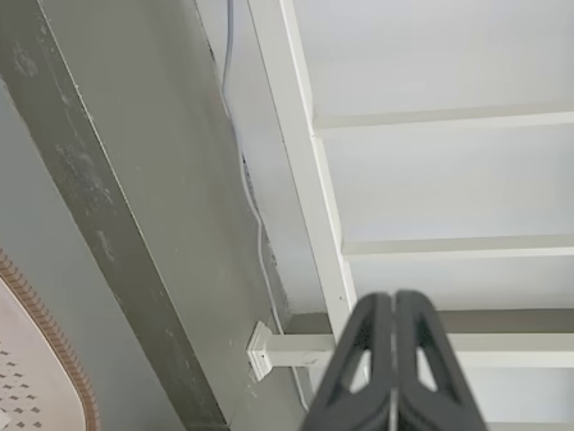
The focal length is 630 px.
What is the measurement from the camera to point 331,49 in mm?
971

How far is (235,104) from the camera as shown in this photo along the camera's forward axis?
3.323 feet

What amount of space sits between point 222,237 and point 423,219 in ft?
1.203

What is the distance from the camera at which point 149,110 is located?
0.784m

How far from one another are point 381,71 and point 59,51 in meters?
0.492

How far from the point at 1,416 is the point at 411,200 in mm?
732

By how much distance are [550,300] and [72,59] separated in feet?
2.960

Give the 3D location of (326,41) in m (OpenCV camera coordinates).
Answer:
(0.062, -0.259, 0.966)

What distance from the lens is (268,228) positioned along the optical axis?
1.119 metres

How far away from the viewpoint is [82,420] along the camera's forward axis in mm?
529

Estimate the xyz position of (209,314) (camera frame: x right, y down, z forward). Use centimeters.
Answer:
(-10.5, 13.9, 88.7)

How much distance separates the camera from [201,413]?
0.912 metres

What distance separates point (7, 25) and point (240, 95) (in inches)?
16.32

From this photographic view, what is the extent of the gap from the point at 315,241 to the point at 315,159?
12.5 centimetres

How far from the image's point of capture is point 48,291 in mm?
700

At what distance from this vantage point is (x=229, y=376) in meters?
0.937

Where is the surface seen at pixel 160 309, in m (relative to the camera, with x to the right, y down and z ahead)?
(-0.156, 0.119, 0.808)

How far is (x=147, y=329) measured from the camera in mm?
830
